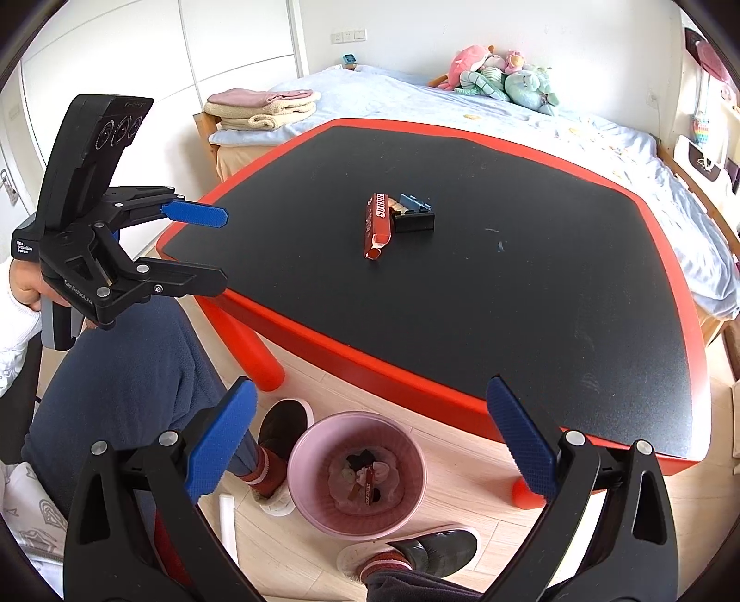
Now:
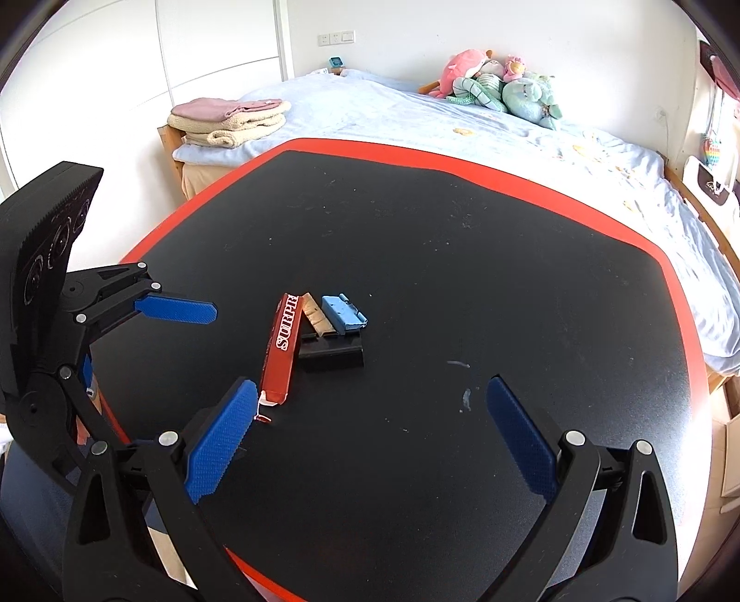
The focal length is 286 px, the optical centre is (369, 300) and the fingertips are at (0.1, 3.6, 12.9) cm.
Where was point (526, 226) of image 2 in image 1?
[528, 171]
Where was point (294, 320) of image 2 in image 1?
[385, 204]
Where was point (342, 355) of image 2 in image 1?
[423, 217]
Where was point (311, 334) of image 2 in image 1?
[397, 212]
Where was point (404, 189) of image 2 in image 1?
[437, 148]
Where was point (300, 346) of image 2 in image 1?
[394, 214]
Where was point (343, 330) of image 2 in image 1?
[418, 210]
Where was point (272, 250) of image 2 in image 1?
[350, 179]
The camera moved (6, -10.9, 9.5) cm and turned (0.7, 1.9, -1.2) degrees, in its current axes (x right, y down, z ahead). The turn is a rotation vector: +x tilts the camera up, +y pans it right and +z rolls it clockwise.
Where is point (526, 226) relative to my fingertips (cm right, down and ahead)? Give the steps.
In image 1: (528, 171)
Lens distortion: too large to triangulate
Estimated depth ≈ 28.0 cm
Right of the camera ≈ 17.6 cm
Down from the camera ≈ -8.3 cm
From the fingertips = (right, down, depth) - fingertips = (17.6, -8.3, 28.0) - (0.1, 3.6, 12.9) = (17.5, -11.9, 15.1) cm
Between the fingers? no
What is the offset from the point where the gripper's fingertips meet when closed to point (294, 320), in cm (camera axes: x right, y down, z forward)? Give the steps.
In image 1: (385, 204)
Lens distortion: small
Without the rotation = (385, 204) rotated by (-0.7, -1.9, 1.2) degrees = (377, 208)
Disparity in y = 208 - 320 = -112 px
Pixels from centre = 208 - 300 = -92 px
Depth = (focal length · move down - pixels from centre · move ahead) / disparity = (286 · (-10.9) - (-92) · 9.5) / (-112) = (-3117.4 - (-874)) / (-112) = -2243.4 / (-112) = 20.0 cm
Right of the camera = (x - centre x) · depth / focal length = (294 - 369) · 20.0 / 286 = -5.2 cm
Down from the camera = (y - centre y) · depth / focal length = (320 - 300) · 20.0 / 286 = 1.4 cm
From the fingertips = (right, down, depth) - fingertips = (-5.2, 1.4, 20.0) - (0.1, 3.6, 12.9) = (-5.3, -2.2, 7.1) cm
Between the fingers? no
